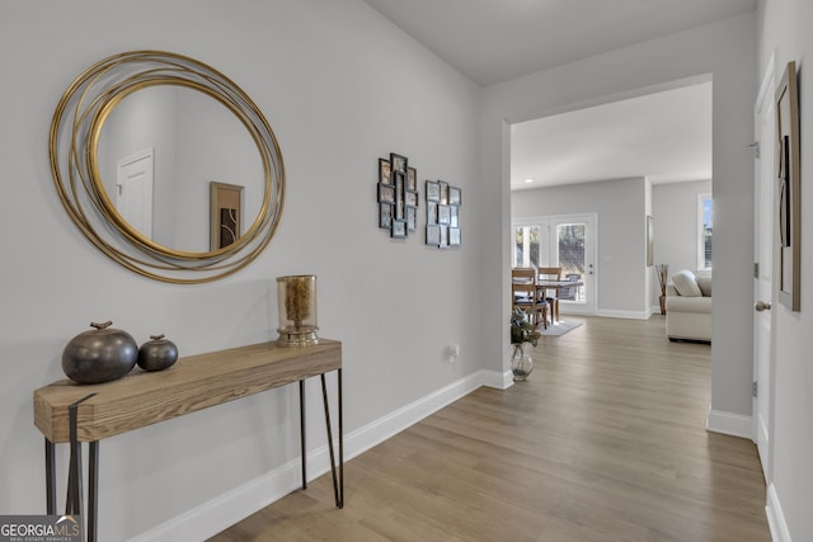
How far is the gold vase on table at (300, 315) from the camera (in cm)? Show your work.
Endpoints: (296, 274), (298, 346)
Actual span: about 33.3 cm
Span in pixels = sqrt((298 - 296)^2 + (346 - 274)^2) = 72 px
Focal length: about 400 px
Depth = focal length * actual span / span in pixels = 400 * 33.3 / 72 = 185.0 cm
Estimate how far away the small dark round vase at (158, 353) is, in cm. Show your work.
Endpoints: (137, 353), (178, 353)
Actual span: about 14.3 cm
Span in pixels = 178 - 137 = 41 px
Depth = focal length * actual span / span in pixels = 400 * 14.3 / 41 = 139.5 cm
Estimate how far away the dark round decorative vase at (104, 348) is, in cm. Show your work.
Endpoints: (62, 352), (138, 352)
Actual span: about 23.3 cm
Span in pixels = 138 - 62 = 76 px
Depth = focal length * actual span / span in pixels = 400 * 23.3 / 76 = 122.6 cm
